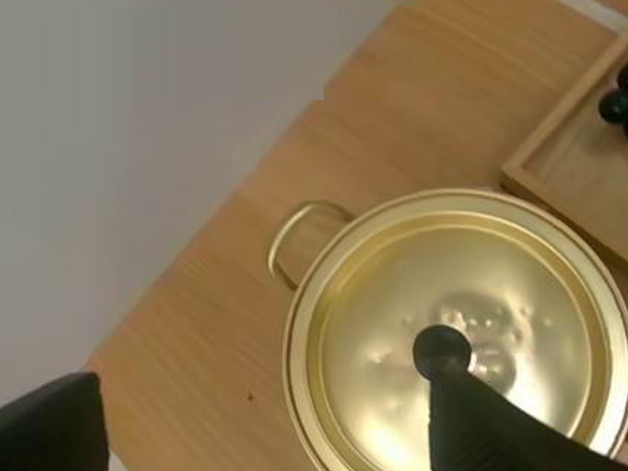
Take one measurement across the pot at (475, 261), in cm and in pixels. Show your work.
Actual size ≈ 17.0 cm
Edges: (286, 393), (626, 311)
Apparent size = √((626 - 286)² + (393 - 311)²) = 350 px
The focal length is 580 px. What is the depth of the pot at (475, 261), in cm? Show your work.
Depth = focal length × actual size / apparent size = 580 × 17.0 / 350 = 28.2 cm
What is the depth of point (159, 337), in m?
0.411
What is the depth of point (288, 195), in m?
0.408
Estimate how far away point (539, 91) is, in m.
0.373
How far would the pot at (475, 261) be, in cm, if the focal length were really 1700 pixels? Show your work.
Depth = focal length × actual size / apparent size = 1700 × 17.0 / 350 = 82.6 cm
